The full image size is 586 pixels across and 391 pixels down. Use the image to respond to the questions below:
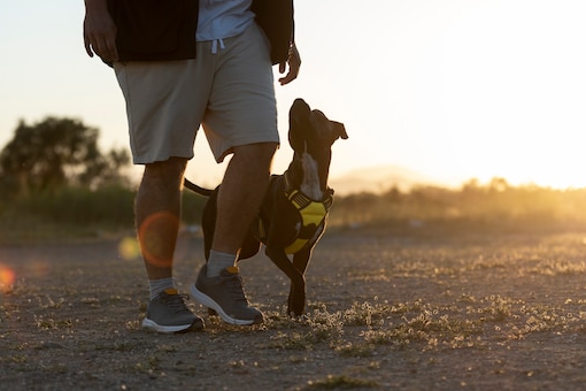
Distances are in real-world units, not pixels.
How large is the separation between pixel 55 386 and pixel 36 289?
155 inches

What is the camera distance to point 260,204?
4.23m

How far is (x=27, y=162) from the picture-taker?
3688 centimetres

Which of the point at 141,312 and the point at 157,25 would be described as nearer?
the point at 157,25

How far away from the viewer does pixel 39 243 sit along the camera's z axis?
47.6 ft

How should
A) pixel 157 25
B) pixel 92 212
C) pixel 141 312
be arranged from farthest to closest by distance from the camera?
pixel 92 212 → pixel 141 312 → pixel 157 25

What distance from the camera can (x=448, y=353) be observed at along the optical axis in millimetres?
3302

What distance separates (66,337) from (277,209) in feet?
3.83

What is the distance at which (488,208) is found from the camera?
17464 millimetres

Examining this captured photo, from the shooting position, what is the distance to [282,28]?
4.29m

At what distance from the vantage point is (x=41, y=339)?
3968 mm

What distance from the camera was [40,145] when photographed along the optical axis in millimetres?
38184

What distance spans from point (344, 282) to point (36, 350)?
3.26 metres

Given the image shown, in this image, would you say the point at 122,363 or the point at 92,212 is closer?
the point at 122,363

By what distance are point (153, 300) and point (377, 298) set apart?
64.2 inches

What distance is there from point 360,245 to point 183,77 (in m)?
9.29

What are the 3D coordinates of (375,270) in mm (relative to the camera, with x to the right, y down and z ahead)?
(674, 618, 7644)

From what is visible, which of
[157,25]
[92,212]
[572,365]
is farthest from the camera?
[92,212]

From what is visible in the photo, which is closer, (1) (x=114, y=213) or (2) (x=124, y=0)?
(2) (x=124, y=0)

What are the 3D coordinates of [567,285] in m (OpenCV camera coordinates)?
(1.70, 0.56, 5.75)

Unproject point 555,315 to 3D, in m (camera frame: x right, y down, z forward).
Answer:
(1.19, 0.55, 4.23)

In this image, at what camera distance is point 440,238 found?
560 inches

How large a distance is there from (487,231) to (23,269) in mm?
8118
